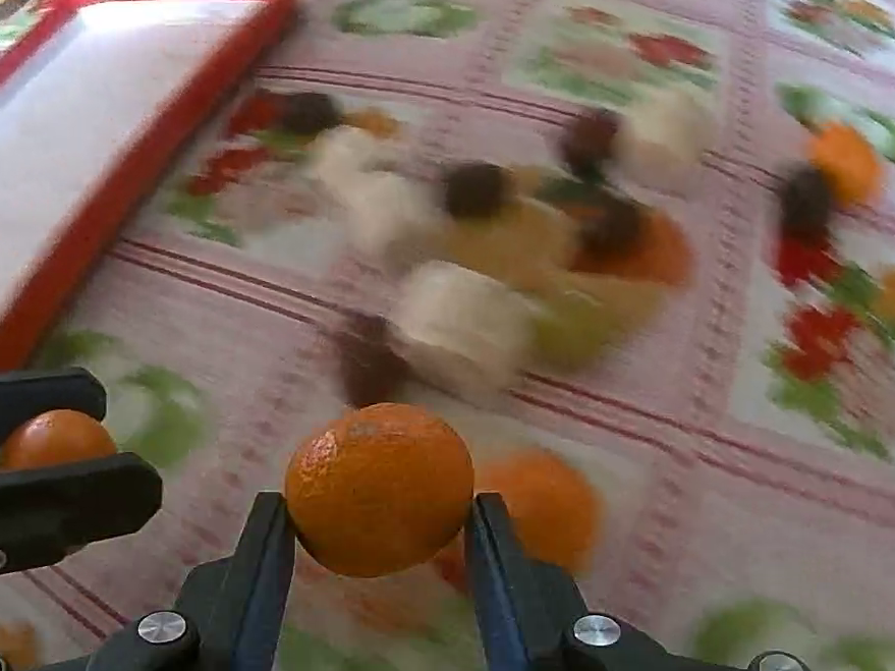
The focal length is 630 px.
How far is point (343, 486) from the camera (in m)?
0.106
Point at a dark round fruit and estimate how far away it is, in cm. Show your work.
Location: (476, 186)
Edges: (443, 190), (511, 190)
Size in the image = 511 - 443 = 68 px
True size ≈ 2.4 cm
Distance = focal length × true size / size in the image = 630 × 2.4 / 68 = 22.2 cm
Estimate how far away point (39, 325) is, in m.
0.217
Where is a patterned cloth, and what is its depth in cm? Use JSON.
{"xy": [894, 458], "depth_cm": 14.3}
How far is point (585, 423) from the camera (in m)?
0.174
